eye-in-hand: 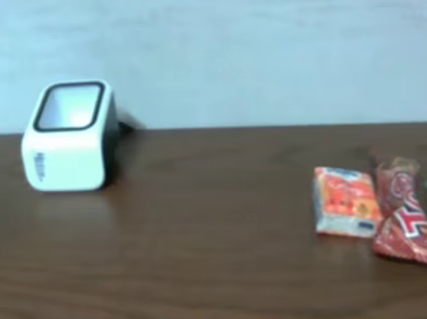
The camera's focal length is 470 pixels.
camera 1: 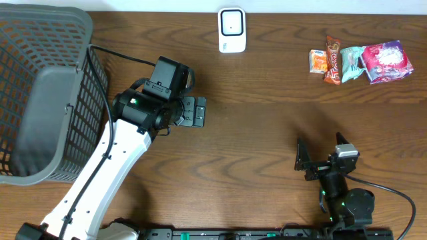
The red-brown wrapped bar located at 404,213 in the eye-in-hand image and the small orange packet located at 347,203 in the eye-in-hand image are 1.8 inches apart.
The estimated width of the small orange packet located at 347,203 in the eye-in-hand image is 2.0 inches.
